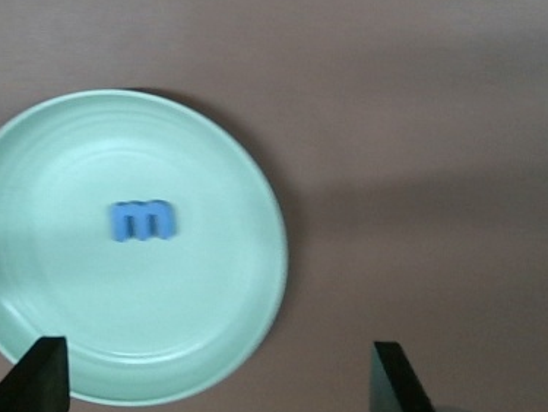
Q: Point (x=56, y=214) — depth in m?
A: 0.356 meters
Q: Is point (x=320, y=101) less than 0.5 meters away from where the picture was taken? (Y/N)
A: Y
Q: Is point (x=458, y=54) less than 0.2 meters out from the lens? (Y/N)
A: N
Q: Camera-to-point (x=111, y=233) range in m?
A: 0.357 meters
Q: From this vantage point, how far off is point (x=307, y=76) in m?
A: 0.337 meters
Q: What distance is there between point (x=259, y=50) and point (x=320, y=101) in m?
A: 0.048 meters
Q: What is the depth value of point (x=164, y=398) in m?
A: 0.365 meters
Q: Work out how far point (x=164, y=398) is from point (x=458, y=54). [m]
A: 0.278 meters
